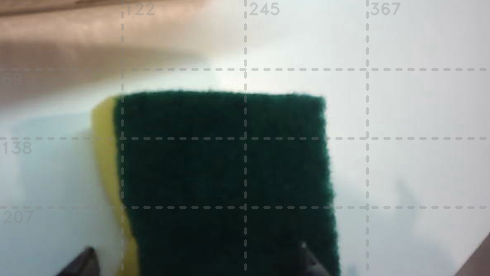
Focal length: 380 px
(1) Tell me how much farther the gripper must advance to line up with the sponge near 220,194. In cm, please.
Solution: 1.2
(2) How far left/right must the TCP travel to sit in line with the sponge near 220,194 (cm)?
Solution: 0.6 right
